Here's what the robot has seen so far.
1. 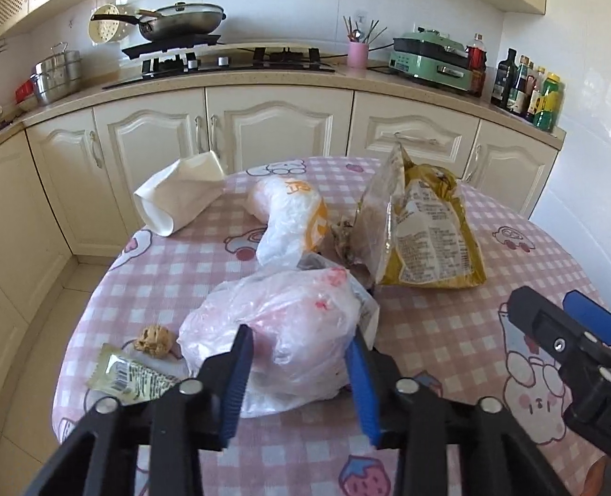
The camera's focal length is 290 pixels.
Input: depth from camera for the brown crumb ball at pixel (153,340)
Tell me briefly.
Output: 6.2 inches or so.
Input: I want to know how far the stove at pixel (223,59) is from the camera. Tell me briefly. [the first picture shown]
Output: 27.9 inches, roughly.
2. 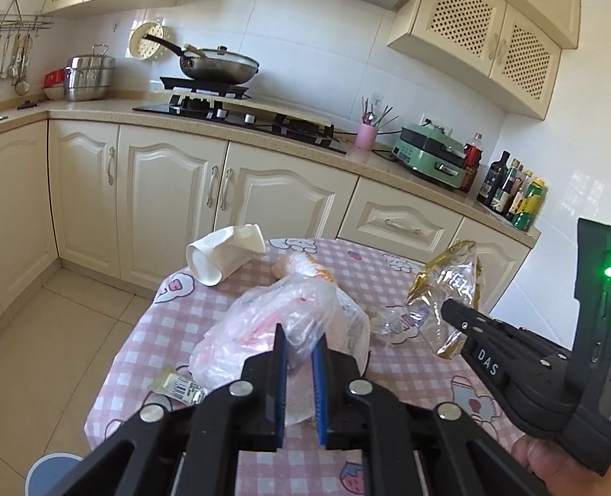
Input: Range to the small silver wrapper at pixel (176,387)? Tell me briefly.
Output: About 7.9 inches from the camera.
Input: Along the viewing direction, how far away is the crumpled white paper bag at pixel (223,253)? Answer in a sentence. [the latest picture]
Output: It's roughly 12.0 inches from the lens.
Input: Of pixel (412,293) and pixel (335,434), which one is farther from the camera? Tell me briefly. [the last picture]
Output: Pixel (412,293).
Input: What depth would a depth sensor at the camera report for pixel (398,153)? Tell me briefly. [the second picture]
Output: Close to 44.0 inches.
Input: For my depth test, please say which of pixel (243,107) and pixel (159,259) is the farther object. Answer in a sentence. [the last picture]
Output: Pixel (159,259) is more distant.
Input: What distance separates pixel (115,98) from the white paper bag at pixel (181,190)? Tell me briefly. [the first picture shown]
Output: ~29.8 inches
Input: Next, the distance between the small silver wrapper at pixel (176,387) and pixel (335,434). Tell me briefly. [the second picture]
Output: ~7.6 inches
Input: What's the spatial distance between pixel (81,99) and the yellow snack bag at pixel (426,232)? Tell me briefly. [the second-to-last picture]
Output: ~41.0 inches
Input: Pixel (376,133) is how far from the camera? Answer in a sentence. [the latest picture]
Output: It's roughly 46.9 inches from the lens.
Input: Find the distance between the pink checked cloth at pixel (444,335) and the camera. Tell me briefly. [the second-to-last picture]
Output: Close to 7.6 inches.
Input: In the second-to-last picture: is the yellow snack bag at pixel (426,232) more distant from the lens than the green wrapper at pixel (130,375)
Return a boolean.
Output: true
